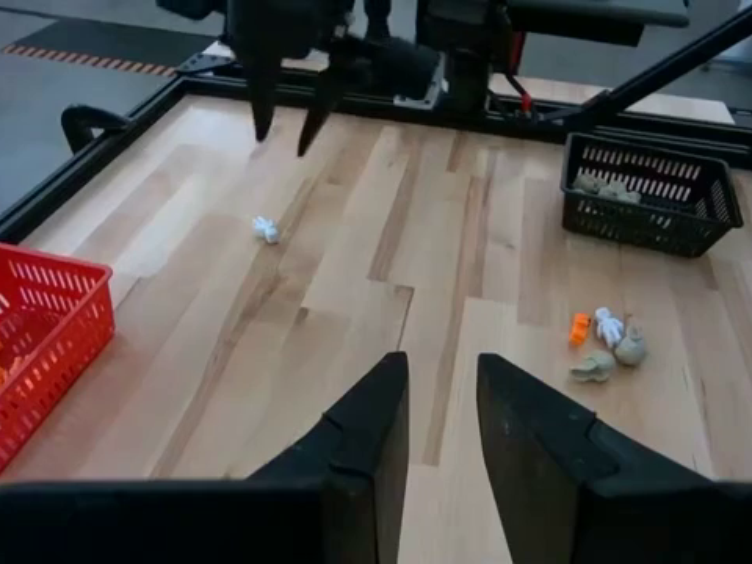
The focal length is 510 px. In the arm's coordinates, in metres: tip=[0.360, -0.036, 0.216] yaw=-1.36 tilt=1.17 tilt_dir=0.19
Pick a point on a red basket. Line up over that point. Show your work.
Red basket: pixel (28, 295)
Going straight down, the gripper lands: below the picture
Error right in the picture ≈ -0.285 m
Error up in the picture ≈ 0.211 m
Picture right, in the arm's axes = (cos(yaw), sin(yaw)) = (cos(-1.36), sin(-1.36)) = (0.209, -0.978)
Picture up, in the arm's axes = (-sin(yaw), cos(yaw)) = (0.978, 0.209)
Move = error right × picture right + error up × picture up = -0.285 × (0.209, -0.978) + 0.211 × (0.978, 0.209) = (0.147, 0.323) m
Goal = tip + move = (0.360, -0.036) + (0.147, 0.323) = (0.507, 0.287) m
Distance to move = √(0.147² + 0.323²) = 0.355 m
Lined up before moving (within 0.02 m)? 0.355 ≥ 0.02, so no
